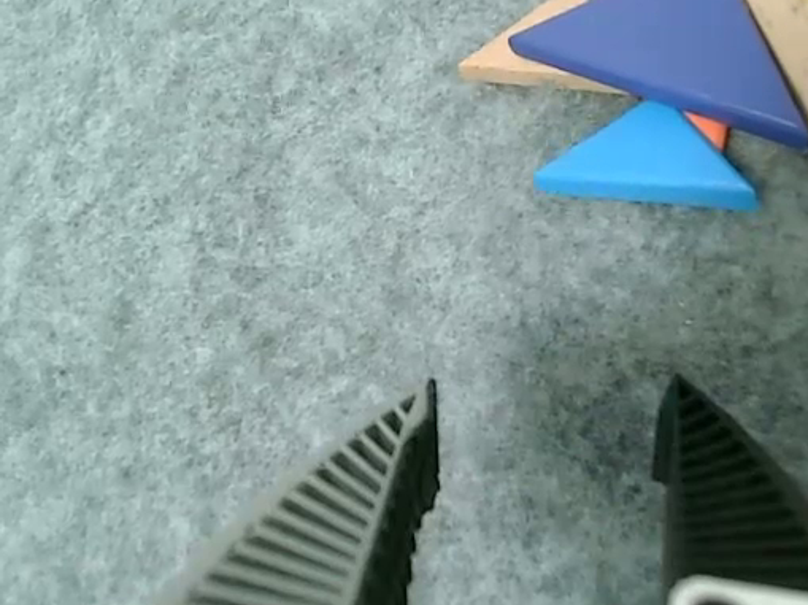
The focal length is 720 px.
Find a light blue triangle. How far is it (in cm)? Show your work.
Position in the image: (651, 156)
Edge pixels: (645, 200), (653, 102)
Apparent size = sqrt((653 - 645)**2 + (200 - 102)**2) = 98 px
Physical size ~ 2.0 cm
Depth = focal length * physical size / apparent size = 720 * 2.0 / 98 = 14.7 cm
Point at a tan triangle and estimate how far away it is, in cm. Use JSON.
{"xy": [492, 64], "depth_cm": 16.1}
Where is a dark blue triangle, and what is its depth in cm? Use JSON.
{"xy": [675, 40], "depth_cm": 14.3}
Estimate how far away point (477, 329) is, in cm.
15.2
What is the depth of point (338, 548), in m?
0.085
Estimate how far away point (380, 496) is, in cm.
9.3
